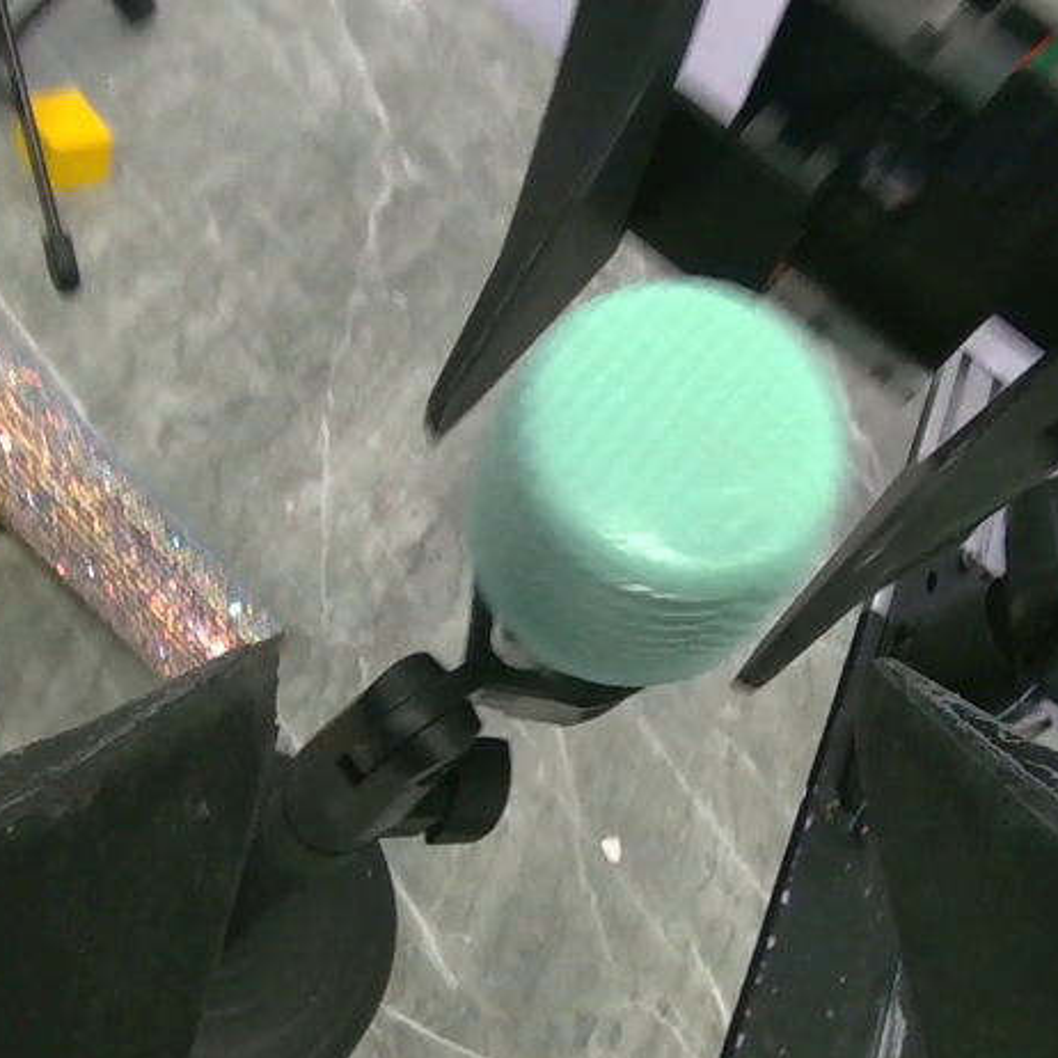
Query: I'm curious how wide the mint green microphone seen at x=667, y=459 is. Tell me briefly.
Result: About 3.8 cm across.
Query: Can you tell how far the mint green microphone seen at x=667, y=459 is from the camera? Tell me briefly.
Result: About 10.0 cm.
